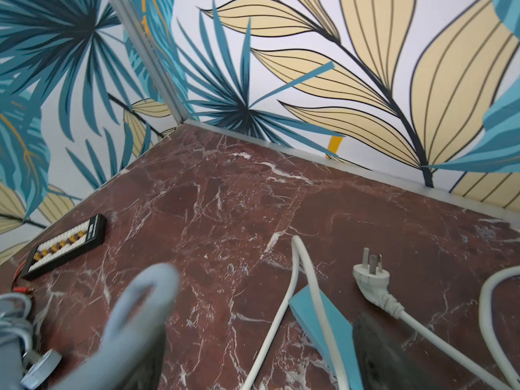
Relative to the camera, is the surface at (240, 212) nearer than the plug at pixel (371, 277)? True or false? false
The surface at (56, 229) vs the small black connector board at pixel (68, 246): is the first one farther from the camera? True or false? true
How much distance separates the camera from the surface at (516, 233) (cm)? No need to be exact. Roughly 26 cm from the viewpoint.
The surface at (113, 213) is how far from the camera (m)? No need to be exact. Around 0.48 m.
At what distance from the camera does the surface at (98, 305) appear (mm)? About 345 mm.
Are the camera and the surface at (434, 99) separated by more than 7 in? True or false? true
